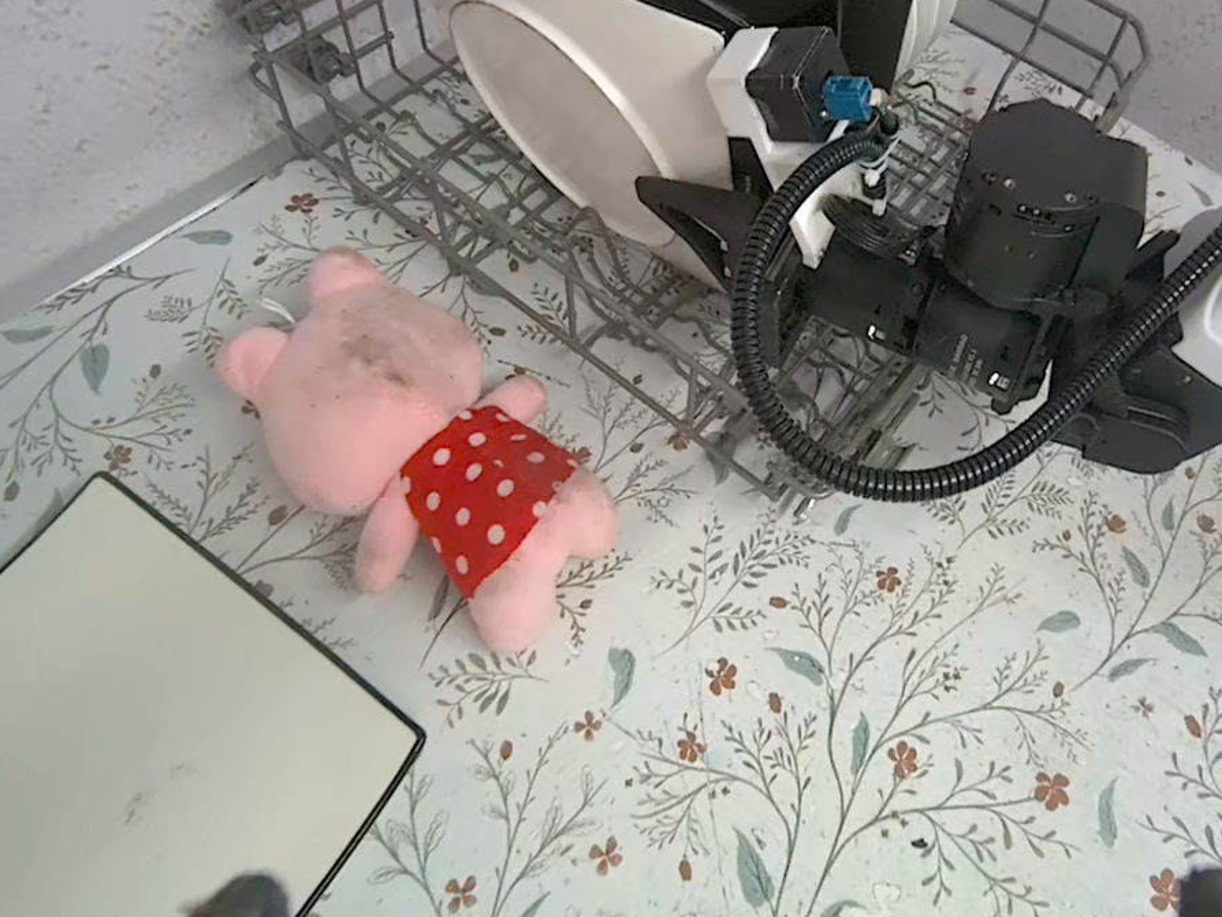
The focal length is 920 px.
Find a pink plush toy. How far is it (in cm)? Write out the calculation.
Pixel: (391, 439)
Opposite edges: (297, 324), (555, 599)
Apparent size = sqrt((555 - 297)**2 + (599 - 324)**2) = 377 px
Actual size ~ 17.5 cm
Distance = focal length * actual size / apparent size = 920 * 17.5 / 377 = 42.7 cm
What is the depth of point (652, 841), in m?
0.418
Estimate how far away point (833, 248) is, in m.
0.413
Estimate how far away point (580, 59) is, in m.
0.420
